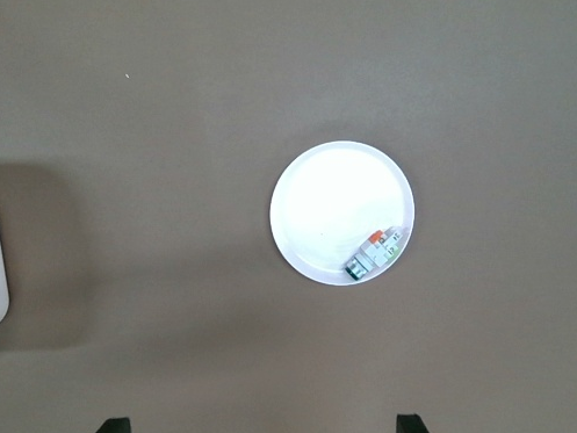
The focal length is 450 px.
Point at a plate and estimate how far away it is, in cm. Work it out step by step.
Position in the image: (344, 192)
Edge pixels: (291, 264), (394, 162)
Size in pixels = sqrt((394 - 291)^2 + (264 - 162)^2) = 145 px
Physical size: about 18.6 cm
Distance = focal length * physical size / size in pixels = 450 * 18.6 / 145 = 57.7 cm
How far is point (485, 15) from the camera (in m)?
0.545
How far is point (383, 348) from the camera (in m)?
0.628
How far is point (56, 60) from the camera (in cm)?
55.7
